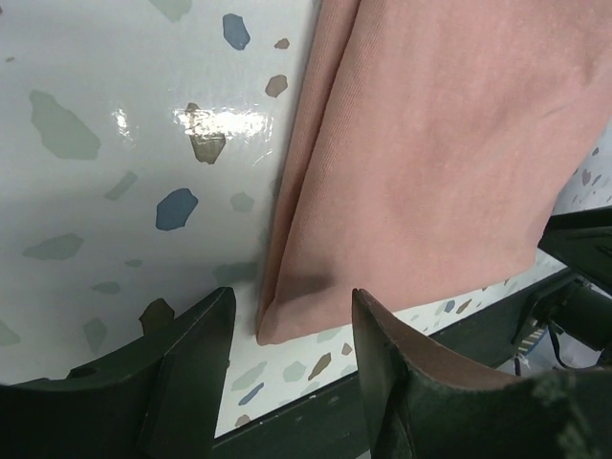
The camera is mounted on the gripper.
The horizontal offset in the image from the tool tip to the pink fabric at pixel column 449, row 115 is 66 mm right.
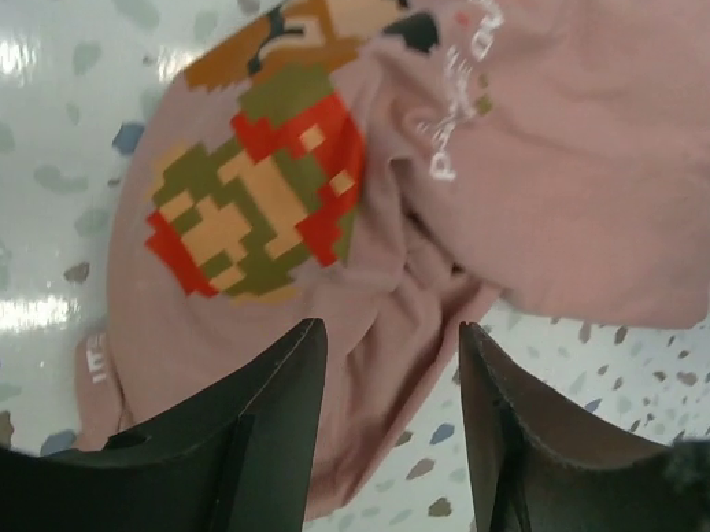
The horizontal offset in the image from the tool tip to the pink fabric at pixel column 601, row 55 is 128 mm right.
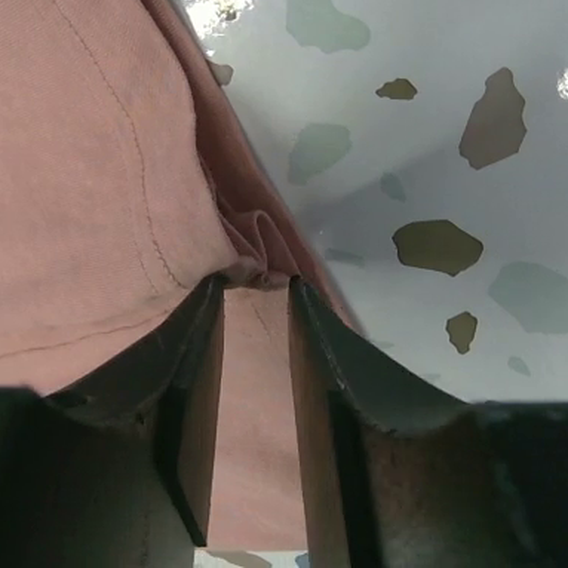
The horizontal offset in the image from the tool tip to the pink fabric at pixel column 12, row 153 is 71 mm left.
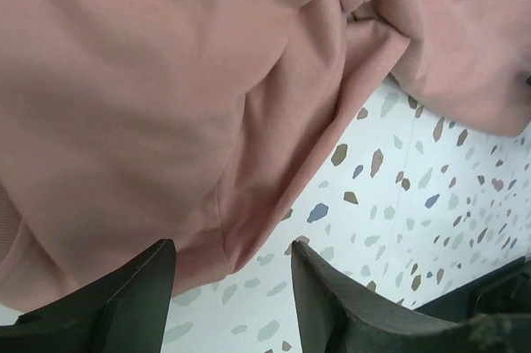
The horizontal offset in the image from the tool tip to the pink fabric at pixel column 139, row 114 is 31 mm left.
